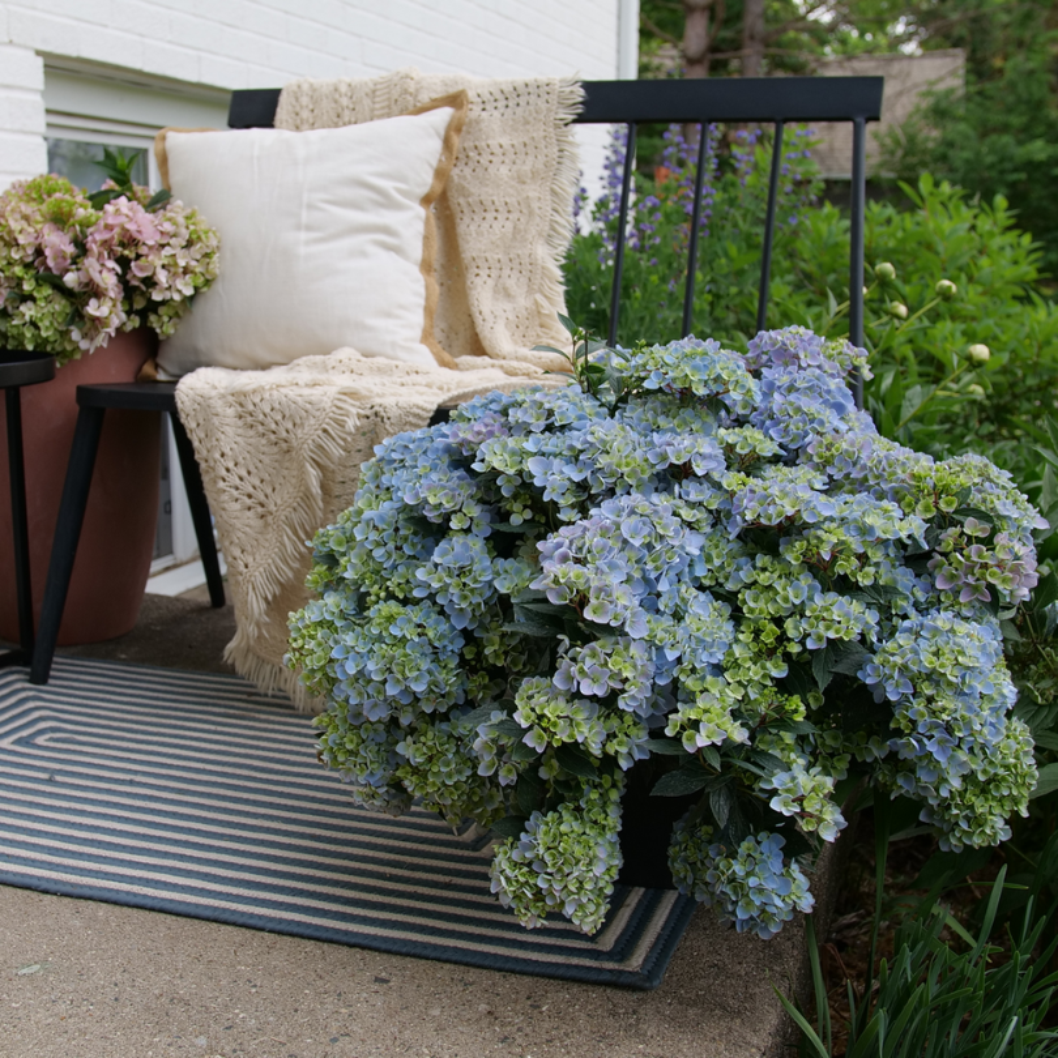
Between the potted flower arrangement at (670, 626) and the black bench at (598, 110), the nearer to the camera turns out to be the potted flower arrangement.
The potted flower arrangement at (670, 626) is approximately 80cm in width.
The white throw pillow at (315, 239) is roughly 56cm across.
